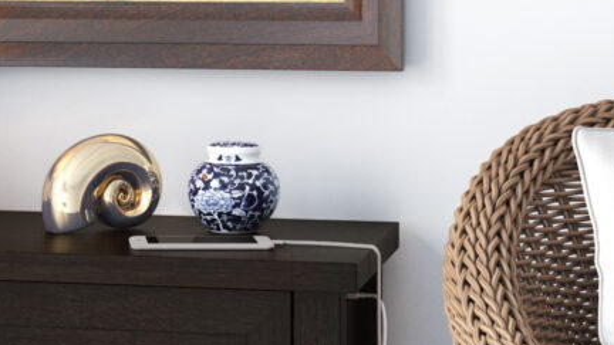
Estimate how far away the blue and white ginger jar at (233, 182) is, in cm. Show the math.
Edges: (233, 140), (233, 235)
Real span ≈ 10.7 cm
Apparent span = 235 - 140 = 95 px
Focal length ≈ 1910 px
Depth = focal length × real span / apparent span = 1910 × 10.7 / 95 = 215.1 cm
